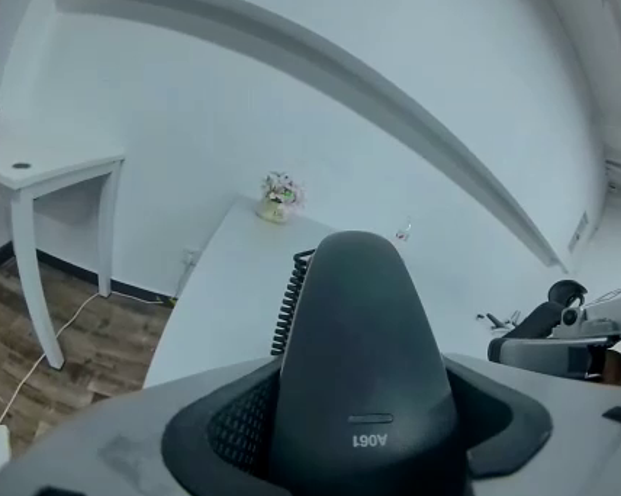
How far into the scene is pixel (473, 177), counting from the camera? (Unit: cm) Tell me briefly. Somewhere near 112.7 centimetres.
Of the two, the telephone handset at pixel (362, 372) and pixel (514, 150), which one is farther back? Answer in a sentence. Pixel (514, 150) sits farther back.
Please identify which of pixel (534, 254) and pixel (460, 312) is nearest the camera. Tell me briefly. Pixel (460, 312), by the look of it.
